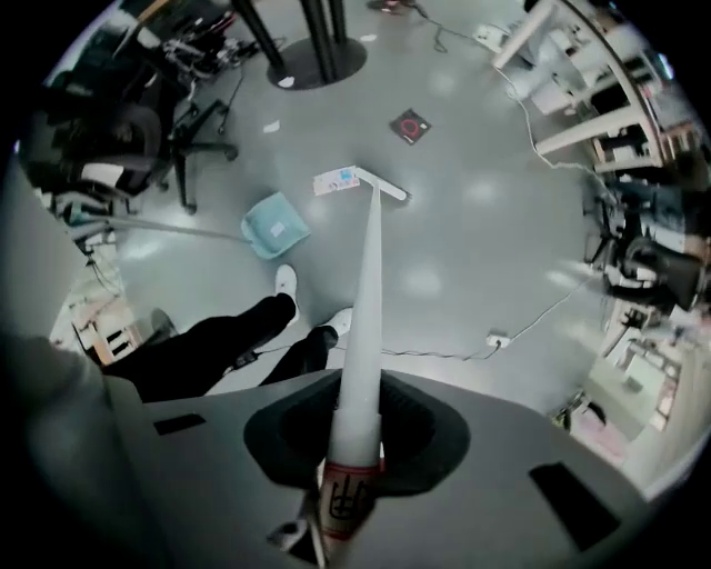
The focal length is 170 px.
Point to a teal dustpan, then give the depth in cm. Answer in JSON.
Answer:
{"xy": [274, 226], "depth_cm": 72.2}

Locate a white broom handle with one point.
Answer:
(363, 323)

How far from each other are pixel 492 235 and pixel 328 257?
85.1 centimetres

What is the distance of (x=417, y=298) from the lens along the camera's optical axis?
0.81m

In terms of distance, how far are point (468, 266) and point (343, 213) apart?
66.5 centimetres

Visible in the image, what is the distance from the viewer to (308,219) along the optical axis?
0.72m

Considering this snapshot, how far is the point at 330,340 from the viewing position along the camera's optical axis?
71.8 centimetres

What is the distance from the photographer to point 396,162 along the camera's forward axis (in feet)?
2.15

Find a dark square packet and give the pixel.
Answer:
(410, 126)

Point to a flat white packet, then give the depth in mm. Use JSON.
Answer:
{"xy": [336, 179], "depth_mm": 678}

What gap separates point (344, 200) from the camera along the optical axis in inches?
27.65

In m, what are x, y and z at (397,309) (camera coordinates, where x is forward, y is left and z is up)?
(0.828, -0.195, -0.126)

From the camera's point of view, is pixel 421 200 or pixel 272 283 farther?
pixel 272 283

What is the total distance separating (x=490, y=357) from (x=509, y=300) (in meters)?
0.41

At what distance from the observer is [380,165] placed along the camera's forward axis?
659 millimetres

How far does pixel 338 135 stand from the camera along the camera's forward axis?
0.62 metres

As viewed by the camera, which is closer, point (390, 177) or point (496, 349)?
point (390, 177)

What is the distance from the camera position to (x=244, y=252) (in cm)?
76.5

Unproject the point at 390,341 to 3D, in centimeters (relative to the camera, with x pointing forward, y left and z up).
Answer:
(87.7, -17.4, -31.1)

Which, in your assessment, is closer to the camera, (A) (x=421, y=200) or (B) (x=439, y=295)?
(A) (x=421, y=200)

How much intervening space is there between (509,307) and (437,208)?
75.2 cm
